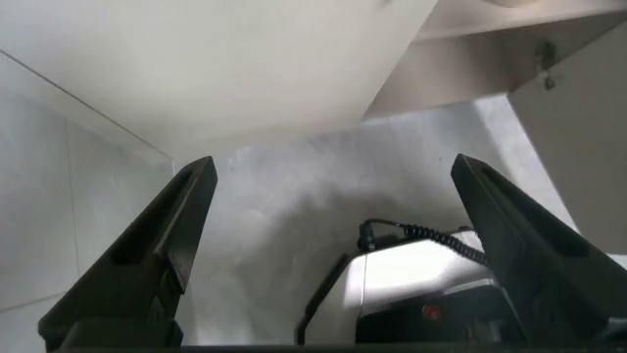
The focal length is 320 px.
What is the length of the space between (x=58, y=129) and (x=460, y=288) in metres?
0.63

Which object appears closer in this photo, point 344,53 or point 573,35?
point 344,53

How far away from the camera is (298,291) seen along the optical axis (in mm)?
739

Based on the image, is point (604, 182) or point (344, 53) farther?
point (604, 182)

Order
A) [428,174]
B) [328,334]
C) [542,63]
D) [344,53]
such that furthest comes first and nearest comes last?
[428,174], [542,63], [328,334], [344,53]

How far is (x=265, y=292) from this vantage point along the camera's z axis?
2.397 feet

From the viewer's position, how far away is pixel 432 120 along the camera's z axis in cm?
83.7

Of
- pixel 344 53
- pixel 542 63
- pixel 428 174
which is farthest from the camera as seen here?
pixel 428 174

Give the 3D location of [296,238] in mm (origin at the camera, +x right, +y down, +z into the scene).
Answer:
(-36, 135, 757)

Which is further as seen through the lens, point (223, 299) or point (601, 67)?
point (223, 299)

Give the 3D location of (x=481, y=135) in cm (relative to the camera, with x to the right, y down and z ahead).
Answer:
(45.5, -12.3, 84.4)

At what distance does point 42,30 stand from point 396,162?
711 millimetres

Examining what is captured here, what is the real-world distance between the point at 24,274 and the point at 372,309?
45.4 cm

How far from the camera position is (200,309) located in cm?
70.9

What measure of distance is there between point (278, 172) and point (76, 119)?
44.2 cm

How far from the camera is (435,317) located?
516mm

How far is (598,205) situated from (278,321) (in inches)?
27.67

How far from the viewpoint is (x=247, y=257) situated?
2.424 ft

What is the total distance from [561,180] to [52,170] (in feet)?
2.92

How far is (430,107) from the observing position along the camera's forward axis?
723 millimetres

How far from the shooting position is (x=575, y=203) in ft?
2.15

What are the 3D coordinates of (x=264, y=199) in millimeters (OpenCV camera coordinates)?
(-114, 42, 763)

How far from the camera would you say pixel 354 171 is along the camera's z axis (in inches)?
31.29
